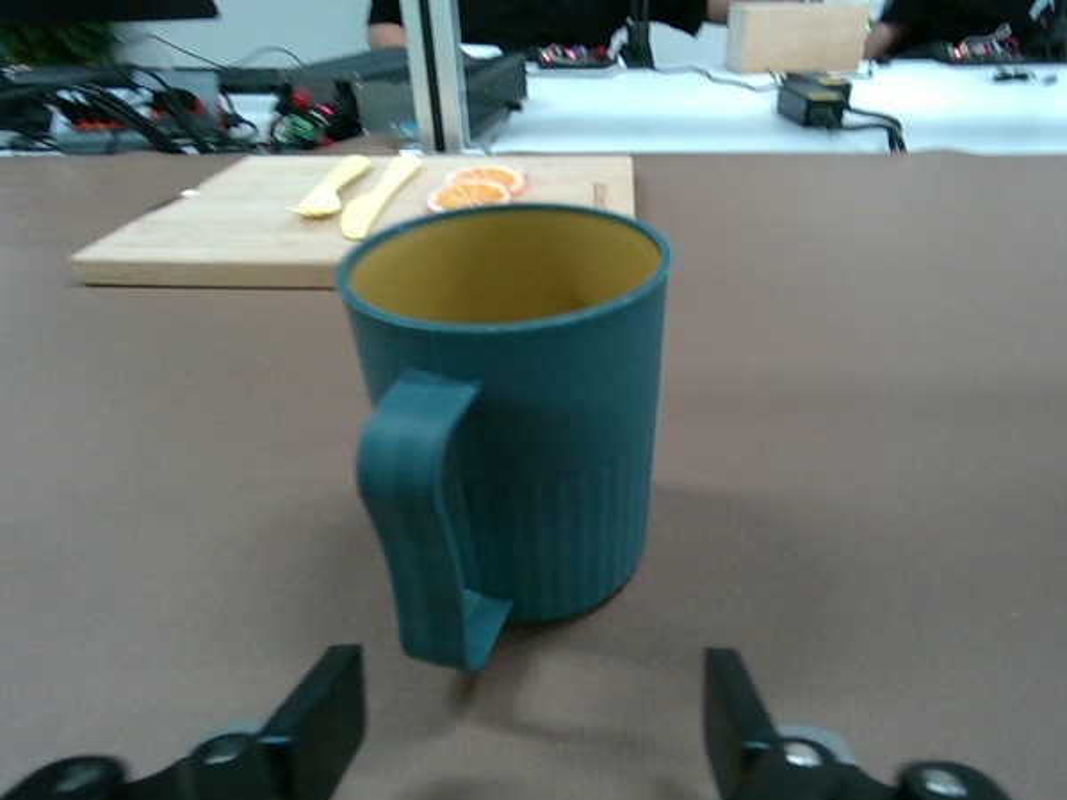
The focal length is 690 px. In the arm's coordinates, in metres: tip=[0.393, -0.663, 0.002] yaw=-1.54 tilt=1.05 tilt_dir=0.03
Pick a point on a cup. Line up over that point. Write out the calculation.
Cup: at (510, 421)
Spot straight below the gripper: (535, 728)
Error right in the image: about -0.003 m
Error up in the image: about 0.026 m
Image right, in the arm's axes = (cos(yaw), sin(yaw)) = (cos(-1.54), sin(-1.54)) = (0.031, -1.000)
Image up, in the arm's axes = (-sin(yaw), cos(yaw)) = (1.000, 0.031)
Move = error right * image right + error up * image up = -0.003 * (0.031, -1.000) + 0.026 * (1.000, 0.031) = (0.026, 0.004) m
Target = tip + move = (0.393, -0.663) + (0.026, 0.004) = (0.419, -0.659) m
Length of the move = sqrt(0.026^2 + 0.004^2) = 0.026 m
Lined up to begin with (within 0.02 m)? 0.026 >= 0.02, so no
